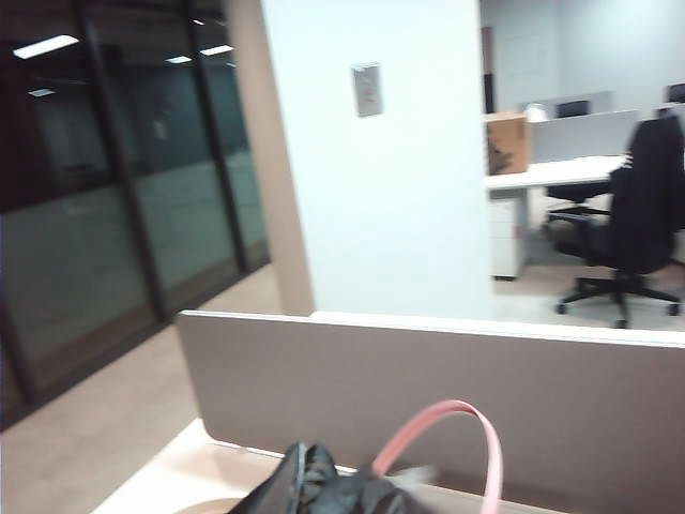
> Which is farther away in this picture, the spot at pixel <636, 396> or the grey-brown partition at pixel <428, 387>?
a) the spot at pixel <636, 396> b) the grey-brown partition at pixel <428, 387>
b)
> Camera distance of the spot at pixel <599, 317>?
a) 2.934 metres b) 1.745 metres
a)
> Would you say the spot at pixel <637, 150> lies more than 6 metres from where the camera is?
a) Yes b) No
b)
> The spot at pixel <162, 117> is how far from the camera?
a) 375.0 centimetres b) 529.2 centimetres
a)
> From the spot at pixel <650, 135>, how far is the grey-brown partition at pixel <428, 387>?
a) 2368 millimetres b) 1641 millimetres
a)
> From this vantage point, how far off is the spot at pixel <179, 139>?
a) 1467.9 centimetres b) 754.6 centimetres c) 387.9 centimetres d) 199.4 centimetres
c)
